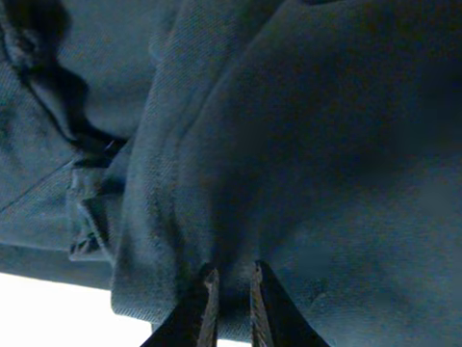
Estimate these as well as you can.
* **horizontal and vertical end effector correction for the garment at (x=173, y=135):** Left 0.8 inches, then up 1.5 inches.
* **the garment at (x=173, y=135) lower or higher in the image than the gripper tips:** Higher.
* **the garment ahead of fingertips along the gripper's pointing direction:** 1.2 inches.
